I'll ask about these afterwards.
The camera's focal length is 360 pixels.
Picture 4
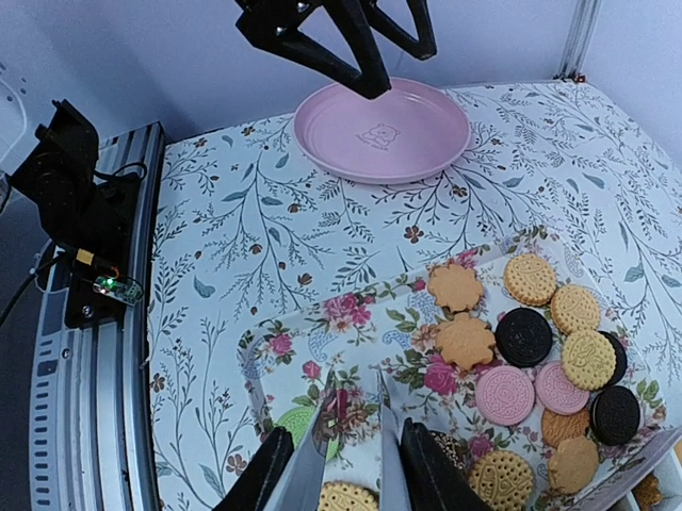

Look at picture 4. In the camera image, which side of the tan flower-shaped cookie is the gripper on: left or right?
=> left
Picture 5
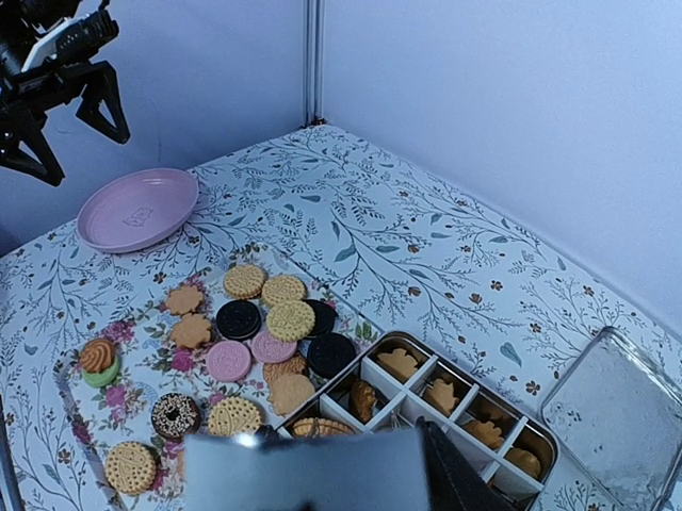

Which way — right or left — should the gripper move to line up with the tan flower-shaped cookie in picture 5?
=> left
